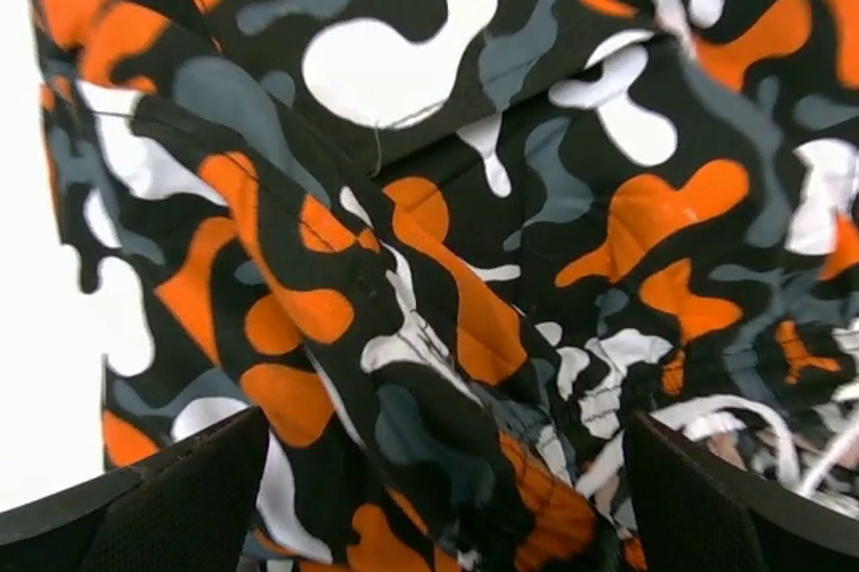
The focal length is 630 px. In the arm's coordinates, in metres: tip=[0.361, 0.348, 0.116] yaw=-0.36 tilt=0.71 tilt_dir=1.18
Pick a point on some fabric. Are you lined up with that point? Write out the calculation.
Fabric: pixel (456, 215)
Where the gripper would land, going straight down: (443, 423)
Offset right in the image ≈ 0.003 m
Offset up in the image ≈ 0.050 m
Image right, in the arm's axes = (cos(yaw), sin(yaw)) = (cos(-0.36), sin(-0.36)) = (0.936, -0.352)
Image up, in the arm's axes = (-sin(yaw), cos(yaw)) = (0.352, 0.936)
Move = offset right * image right + offset up * image up = 0.003 * (0.936, -0.352) + 0.050 * (0.352, 0.936) = (0.020, 0.046) m
Goal = tip + move = (0.361, 0.348) + (0.020, 0.046) = (0.381, 0.394) m
Distance to move = sqrt(0.020^2 + 0.046^2) = 0.050 m
Lined up (within 0.02 m)? 0.050 >= 0.02, so no
